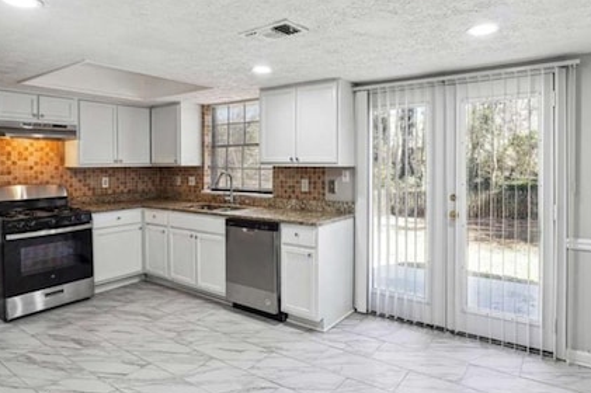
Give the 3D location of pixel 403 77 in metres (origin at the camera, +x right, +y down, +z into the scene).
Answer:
(0.93, -1.02, 3.67)

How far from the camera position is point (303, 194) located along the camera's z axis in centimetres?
446

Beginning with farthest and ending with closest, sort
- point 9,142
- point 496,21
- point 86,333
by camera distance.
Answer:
point 9,142
point 86,333
point 496,21

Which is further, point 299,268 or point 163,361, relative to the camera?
point 299,268

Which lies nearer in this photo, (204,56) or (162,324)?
(204,56)

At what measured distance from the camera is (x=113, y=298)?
14.9ft

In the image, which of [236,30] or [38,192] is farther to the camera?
[38,192]

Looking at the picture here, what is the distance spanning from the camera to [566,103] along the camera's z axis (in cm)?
298

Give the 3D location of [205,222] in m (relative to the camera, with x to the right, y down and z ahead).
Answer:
(-0.91, 0.26, 4.45)

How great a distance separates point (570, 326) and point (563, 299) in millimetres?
188

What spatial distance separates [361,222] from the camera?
4016mm

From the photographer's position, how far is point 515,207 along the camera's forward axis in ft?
10.6

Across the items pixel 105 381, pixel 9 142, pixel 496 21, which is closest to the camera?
pixel 496 21

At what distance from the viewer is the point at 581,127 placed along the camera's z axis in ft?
9.74

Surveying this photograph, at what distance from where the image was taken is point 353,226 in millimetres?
4091

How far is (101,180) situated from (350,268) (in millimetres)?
3229

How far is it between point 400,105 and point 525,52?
3.56 ft

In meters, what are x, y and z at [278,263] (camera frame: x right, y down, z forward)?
(-0.15, 0.58, 3.86)

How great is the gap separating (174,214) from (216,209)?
0.47 m

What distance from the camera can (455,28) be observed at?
7.73 feet

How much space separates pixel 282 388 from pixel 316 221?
1349 millimetres

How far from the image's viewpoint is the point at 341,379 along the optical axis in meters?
2.86

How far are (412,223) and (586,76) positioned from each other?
1663mm
